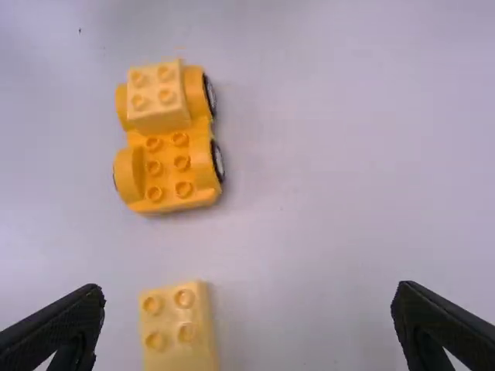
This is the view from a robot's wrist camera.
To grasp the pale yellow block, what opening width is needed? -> about 0.034 m
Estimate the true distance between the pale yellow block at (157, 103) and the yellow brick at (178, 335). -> about 0.124 m
